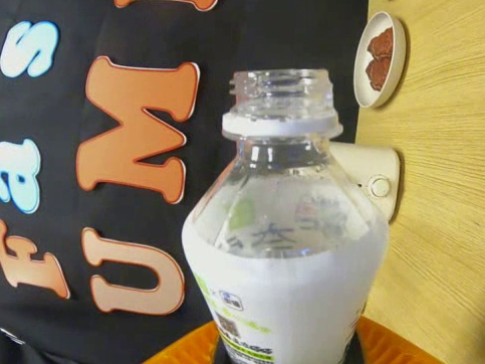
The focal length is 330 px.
Q: What's farther from the viewpoint: point [359, 127] or the small round dish located at [380, 59]?
A: point [359, 127]
Q: Which is closer to the camera if you compare point [275, 57] and point [278, 275]?
A: point [278, 275]
Q: what's the gap in depth from point [449, 211] to point [58, 173]
I need it in m.
A: about 0.418 m
Q: Is point [357, 49] nearer than 1 m to the camera or not? Reply YES or NO.
A: YES
Q: I want to know how far point [329, 46] is from the camera. I need it in m.
A: about 0.640 m
Q: I'm wondering how far point [58, 173] is from the small round dish located at [380, 59]. I need it in m.
A: about 0.747 m
